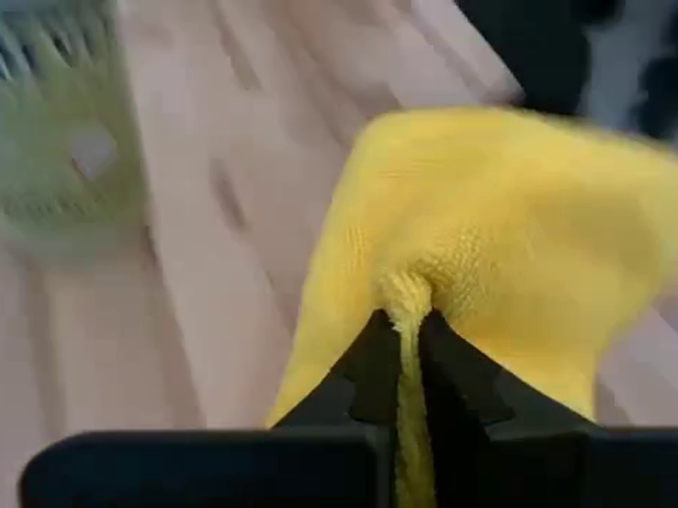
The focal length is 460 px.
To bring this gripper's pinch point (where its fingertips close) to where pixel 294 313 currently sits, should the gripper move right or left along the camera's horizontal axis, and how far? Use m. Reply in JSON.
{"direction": "left", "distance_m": 0.037}

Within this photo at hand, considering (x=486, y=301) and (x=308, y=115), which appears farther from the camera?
(x=308, y=115)

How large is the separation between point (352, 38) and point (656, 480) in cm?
40.0

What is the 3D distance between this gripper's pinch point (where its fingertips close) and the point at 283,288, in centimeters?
12.6

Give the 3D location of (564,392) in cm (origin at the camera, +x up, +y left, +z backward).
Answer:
(-3.3, -5.3, -10.5)

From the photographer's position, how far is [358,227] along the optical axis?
117mm

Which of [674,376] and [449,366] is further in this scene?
[674,376]

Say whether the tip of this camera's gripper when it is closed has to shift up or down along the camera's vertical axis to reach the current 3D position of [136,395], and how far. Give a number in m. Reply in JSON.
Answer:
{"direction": "down", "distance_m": 0.038}

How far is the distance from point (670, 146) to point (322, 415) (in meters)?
0.14

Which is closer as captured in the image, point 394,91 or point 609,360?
point 609,360

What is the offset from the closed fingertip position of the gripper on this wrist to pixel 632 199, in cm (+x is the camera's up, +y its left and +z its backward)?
(3.3, -5.9, -0.4)

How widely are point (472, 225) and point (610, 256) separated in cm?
3.9

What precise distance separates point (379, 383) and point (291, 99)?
282 mm

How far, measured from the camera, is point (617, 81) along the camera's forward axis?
14.1cm

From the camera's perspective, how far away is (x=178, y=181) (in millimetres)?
256

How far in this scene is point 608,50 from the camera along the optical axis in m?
0.14

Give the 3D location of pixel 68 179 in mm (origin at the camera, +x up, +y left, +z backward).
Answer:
(28, 102, -177)

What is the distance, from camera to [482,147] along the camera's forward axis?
0.12 meters

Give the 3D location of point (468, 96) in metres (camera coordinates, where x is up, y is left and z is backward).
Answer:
(0.125, -0.103, -0.357)

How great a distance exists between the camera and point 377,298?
101 mm

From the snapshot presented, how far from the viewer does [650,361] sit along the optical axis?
0.23 m

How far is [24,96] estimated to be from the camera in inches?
5.68

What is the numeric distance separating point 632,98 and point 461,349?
0.380 feet

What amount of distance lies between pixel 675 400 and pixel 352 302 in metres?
0.21

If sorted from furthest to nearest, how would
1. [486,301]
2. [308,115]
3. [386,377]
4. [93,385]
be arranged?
[308,115] → [93,385] → [486,301] → [386,377]

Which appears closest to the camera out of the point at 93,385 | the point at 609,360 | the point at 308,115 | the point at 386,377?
the point at 386,377

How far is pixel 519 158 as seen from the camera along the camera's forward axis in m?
0.12
